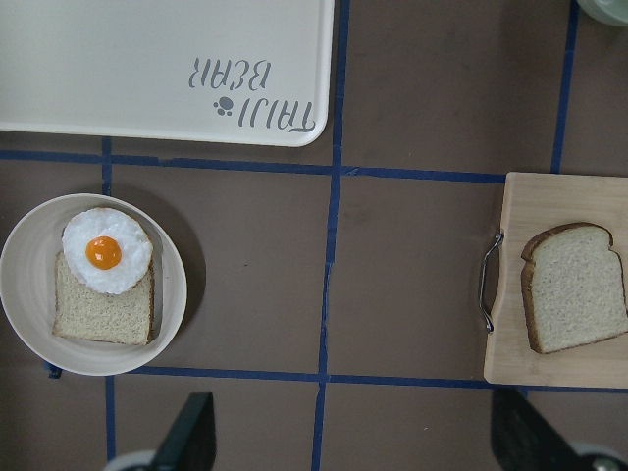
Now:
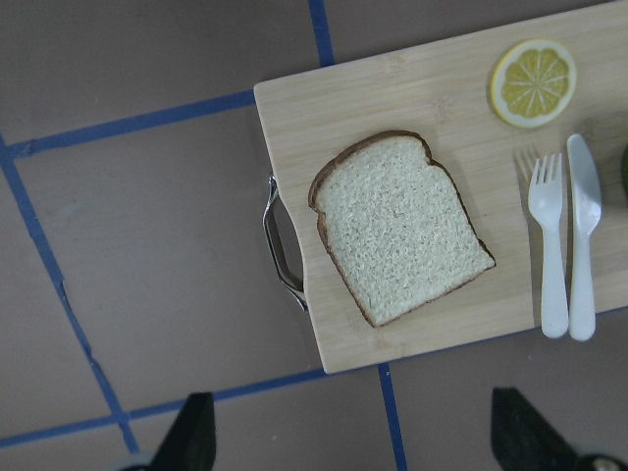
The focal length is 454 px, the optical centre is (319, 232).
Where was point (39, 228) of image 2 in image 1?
[335, 223]
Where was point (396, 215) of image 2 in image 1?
[579, 277]
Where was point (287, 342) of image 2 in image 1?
[463, 353]
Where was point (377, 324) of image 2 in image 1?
[543, 351]
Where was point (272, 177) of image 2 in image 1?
[499, 232]
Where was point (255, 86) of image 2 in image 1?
[509, 173]
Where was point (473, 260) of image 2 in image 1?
[618, 323]
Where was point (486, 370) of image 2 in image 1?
[597, 417]
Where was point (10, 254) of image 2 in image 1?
[307, 235]
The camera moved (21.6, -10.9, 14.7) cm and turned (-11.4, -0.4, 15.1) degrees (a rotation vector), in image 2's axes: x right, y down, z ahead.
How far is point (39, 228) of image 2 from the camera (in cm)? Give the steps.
Same point in image 1: (335, 223)
Lens distortion: small
Corrected for the turn = (335, 223) rotated by (11.4, 0.4, -15.1) degrees = (324, 128)
Shift in x = 324 - 39 = 285 px
Pixels from centre = 324 - 319 = 5 px
Depth = (focal length × move right - pixels from centre × move ahead) / shift = (454 × 21.6 - 5 × 14.7) / 285 = (9806.4 - 73.5) / 285 = 9732.9 / 285 = 34.2 cm
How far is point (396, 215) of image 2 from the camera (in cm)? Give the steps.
Same point in image 1: (579, 277)
Lens distortion: small
Corrected for the turn = (579, 277) rotated by (11.4, 0.4, -15.1) degrees = (578, 116)
Shift in x = 578 - 396 = 182 px
Pixels from centre = 578 - 319 = 259 px
Depth = (focal length × move right - pixels from centre × move ahead) / shift = (454 × 21.6 - 259 × 14.7) / 182 = (9806.4 - 3807.3) / 182 = 5999.1 / 182 = 33.0 cm
